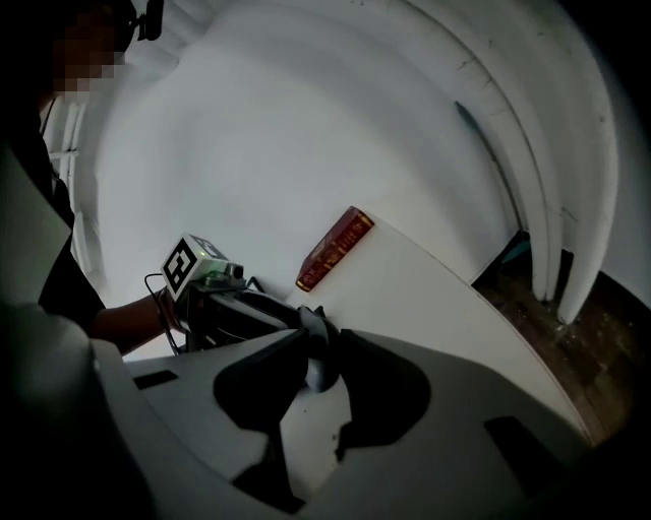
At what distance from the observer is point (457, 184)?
456 mm

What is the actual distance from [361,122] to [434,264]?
20.64 inches

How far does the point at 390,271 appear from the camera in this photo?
8.10 inches

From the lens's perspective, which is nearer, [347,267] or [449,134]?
[347,267]

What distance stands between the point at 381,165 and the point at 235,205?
1.867 ft

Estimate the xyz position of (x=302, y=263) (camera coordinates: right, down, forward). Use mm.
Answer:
(-93, 29, 581)

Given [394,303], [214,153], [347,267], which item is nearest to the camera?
[394,303]

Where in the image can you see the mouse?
(318, 358)

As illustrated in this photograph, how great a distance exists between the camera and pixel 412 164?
451 mm

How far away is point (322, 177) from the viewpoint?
494 mm

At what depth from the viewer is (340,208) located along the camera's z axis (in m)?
0.533

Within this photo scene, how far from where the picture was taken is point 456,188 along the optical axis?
463 millimetres

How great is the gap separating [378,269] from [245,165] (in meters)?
0.581

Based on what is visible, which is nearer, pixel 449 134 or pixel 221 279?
pixel 221 279

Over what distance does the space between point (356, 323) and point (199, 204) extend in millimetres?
762

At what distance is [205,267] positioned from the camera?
152 millimetres

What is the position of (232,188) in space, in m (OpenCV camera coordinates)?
(-0.370, -0.265, 0.517)

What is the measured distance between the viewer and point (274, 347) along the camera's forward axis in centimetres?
6.8
